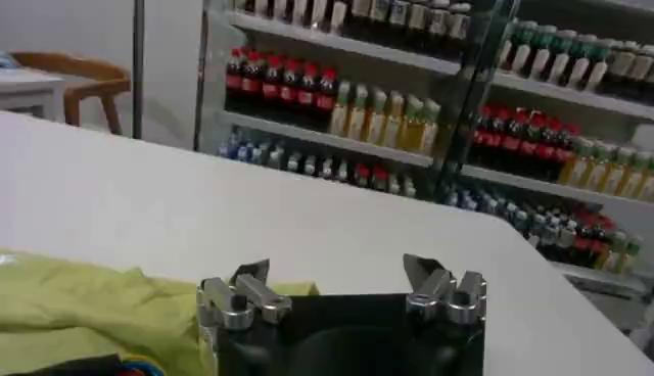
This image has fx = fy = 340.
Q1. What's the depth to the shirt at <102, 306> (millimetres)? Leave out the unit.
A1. 271

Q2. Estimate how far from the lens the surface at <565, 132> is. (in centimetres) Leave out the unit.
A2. 134.2

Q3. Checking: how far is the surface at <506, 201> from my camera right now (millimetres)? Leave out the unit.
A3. 1481

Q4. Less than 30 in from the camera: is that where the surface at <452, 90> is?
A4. No

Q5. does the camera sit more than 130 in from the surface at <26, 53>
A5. No

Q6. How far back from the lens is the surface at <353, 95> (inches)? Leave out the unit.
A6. 52.8

